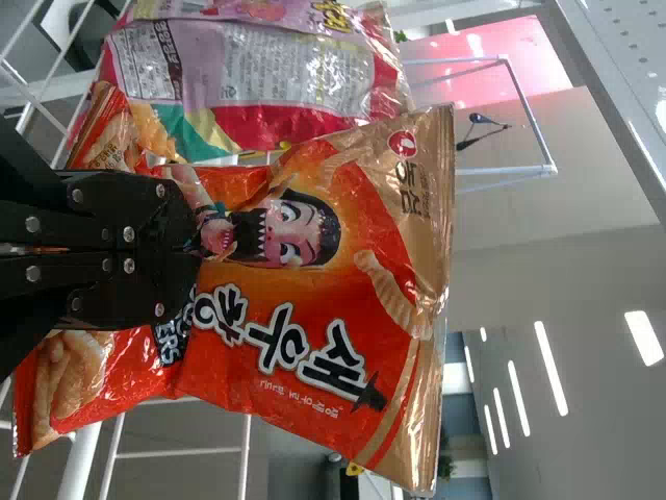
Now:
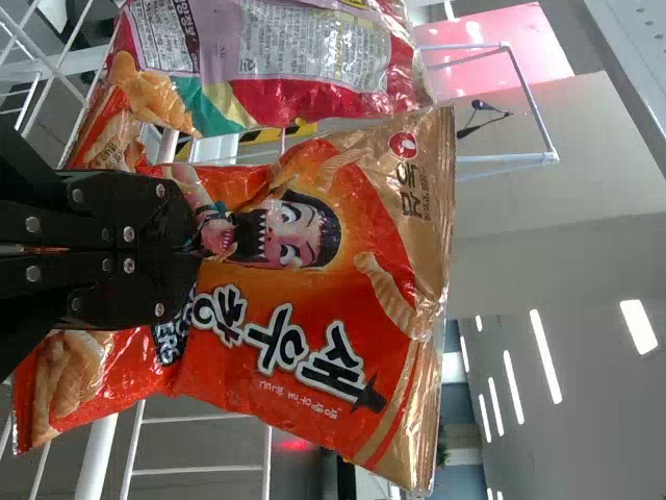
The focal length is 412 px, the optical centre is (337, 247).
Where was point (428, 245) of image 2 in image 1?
moved
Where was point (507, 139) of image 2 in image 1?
[506, 150]
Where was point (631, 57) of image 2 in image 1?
[615, 79]
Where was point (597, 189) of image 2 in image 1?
[597, 200]
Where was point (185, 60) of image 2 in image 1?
[167, 88]
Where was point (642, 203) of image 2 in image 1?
[643, 214]
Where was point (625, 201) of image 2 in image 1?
[626, 212]
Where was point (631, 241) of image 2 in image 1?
[632, 252]
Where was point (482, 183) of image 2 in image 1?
[481, 195]
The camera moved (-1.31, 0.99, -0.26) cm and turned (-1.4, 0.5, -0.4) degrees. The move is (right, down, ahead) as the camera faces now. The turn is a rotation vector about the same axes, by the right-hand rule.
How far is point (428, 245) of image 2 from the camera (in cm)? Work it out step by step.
In image 1: it moved, so can't triangulate
Depth ≈ 15.8 cm
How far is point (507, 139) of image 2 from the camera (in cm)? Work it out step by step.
In image 1: (506, 150)
Lens distortion: small
With the camera's turn undone = (506, 150) rotated by (1.4, -0.5, 0.4) degrees = (504, 141)
Parallax in x = 504 - 507 = -3 px, too small to triangulate
Depth ≈ 148.5 cm
